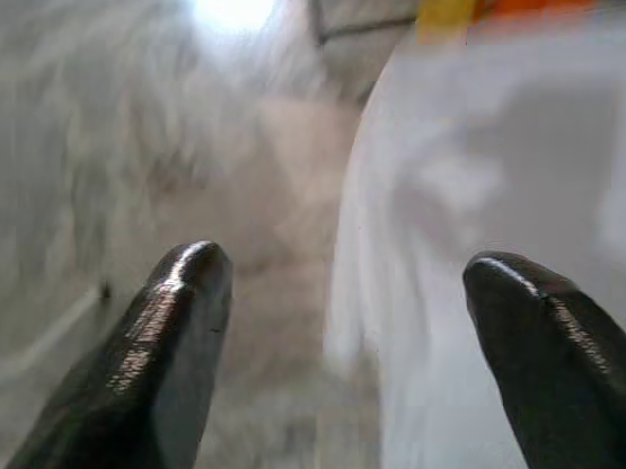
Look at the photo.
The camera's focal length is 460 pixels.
Is pixel (31, 368) less than 600 mm away from where the picture was taken?
no

Given pixel (299, 370) and pixel (622, 350), return the one farther from the camera.
pixel (299, 370)

What depth does the camera see pixel (303, 392) at?
about 797 mm

What is the depth value of pixel (122, 270)?
about 945 mm

How far back from the lens is pixel (566, 291)?
about 72 mm

Is the separation between pixel (314, 192) and the camera under 2000 mm?
yes

Between pixel (566, 291) and pixel (122, 270), what's the distance?
about 977 mm

